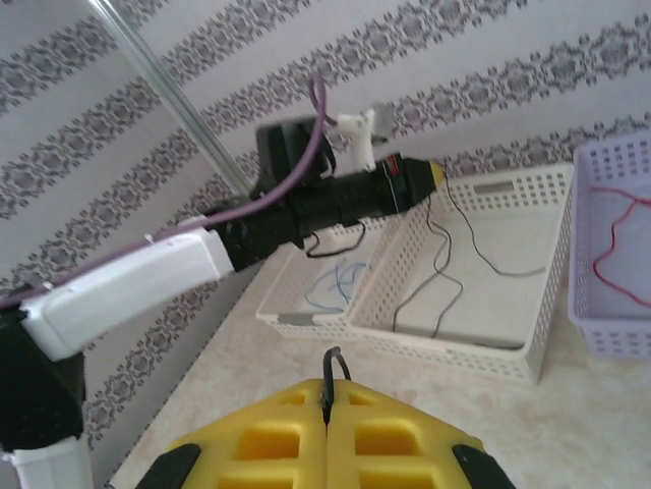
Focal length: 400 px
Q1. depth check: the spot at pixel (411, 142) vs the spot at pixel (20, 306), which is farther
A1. The spot at pixel (411, 142)

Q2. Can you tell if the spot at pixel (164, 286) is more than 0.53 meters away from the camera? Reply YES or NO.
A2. NO

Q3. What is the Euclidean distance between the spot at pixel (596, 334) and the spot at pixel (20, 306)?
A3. 0.559 meters

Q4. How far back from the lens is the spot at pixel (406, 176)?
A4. 0.455 meters

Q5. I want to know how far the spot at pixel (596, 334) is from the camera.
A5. 0.417 meters

